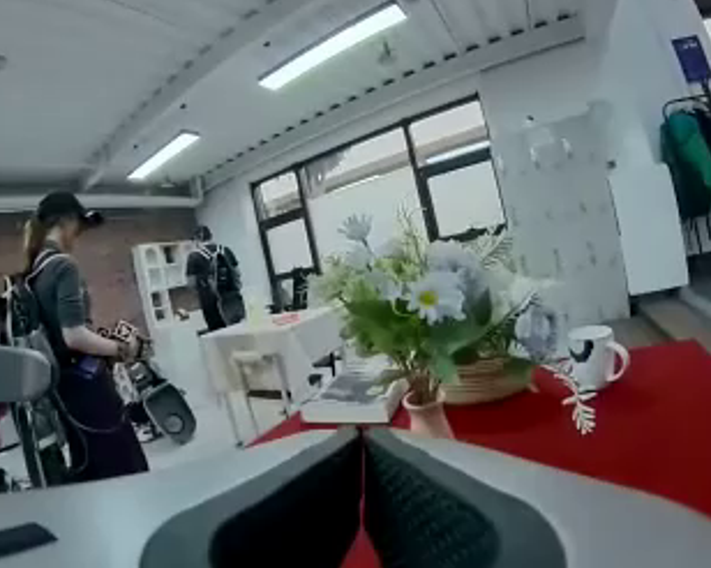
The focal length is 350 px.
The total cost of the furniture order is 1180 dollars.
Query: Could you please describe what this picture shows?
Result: The picture shows a gripper in front of a table holding flowers, a mug and a book, with two people wearing backpacks in the room behind it.
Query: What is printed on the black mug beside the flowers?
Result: The mug is not black; it is white with a dark design on its side.
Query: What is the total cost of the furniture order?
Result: 1180 dollars
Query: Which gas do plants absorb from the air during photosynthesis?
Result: Plants absorb carbon dioxide during photosynthesis.
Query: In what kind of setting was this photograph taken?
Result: It was taken indoors, in a bright room with windows and ceiling lights.
Query: Need depth of the vase seen at column 423, row 412 from the camera. I need it in feet. Leave out the unit.
Result: 1.2
Query: Estimate how far from the lens the surface at column 594, row 245 is. I need it in feet. Leave out the unit.
Result: 8.5
